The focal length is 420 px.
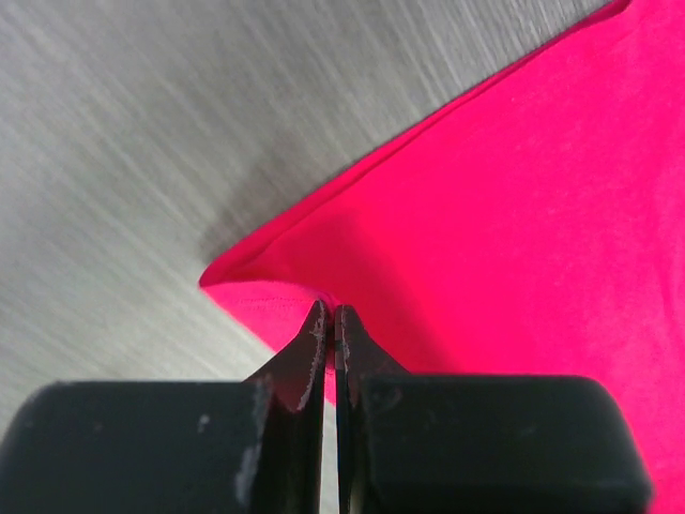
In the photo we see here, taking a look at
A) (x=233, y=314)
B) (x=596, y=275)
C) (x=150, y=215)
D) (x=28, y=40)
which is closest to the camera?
(x=28, y=40)

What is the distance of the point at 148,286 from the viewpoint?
0.216 m

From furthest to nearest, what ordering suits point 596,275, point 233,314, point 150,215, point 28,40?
point 596,275, point 233,314, point 150,215, point 28,40

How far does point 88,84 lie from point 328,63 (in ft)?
0.322

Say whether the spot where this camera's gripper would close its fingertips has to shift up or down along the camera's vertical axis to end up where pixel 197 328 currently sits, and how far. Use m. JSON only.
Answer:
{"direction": "down", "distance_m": 0.020}

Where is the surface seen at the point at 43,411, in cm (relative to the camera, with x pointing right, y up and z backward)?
(-2.3, -1.2, -3.2)

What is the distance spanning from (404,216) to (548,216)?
83 millimetres

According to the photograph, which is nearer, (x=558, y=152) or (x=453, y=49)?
(x=453, y=49)

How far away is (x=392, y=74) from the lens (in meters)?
0.184

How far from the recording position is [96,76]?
16.7cm

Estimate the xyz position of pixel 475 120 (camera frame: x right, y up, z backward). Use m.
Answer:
(0.063, 0.066, -0.198)

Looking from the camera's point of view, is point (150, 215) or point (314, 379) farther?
point (150, 215)

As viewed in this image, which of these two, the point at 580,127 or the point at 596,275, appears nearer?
the point at 580,127

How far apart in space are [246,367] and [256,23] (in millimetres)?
182

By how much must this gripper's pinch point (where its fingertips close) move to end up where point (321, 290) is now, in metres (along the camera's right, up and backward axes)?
(-0.008, 0.001, -0.077)

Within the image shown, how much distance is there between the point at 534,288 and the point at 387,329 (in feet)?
0.302

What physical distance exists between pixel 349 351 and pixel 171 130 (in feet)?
0.451

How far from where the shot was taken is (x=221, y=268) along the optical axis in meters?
0.214

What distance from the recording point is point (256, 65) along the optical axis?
0.174 m

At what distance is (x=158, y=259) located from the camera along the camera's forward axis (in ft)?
0.689

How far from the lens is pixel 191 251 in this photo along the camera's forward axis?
0.210 m

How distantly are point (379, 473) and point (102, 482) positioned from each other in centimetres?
2.0

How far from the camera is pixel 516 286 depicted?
0.250 metres

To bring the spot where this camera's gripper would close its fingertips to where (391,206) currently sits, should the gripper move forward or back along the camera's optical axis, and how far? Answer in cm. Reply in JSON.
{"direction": "forward", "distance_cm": 6.2}

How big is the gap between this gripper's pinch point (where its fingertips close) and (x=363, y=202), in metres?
0.076

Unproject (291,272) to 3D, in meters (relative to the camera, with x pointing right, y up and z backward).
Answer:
(-0.027, -0.007, -0.222)

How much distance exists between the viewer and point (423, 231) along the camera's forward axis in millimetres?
223
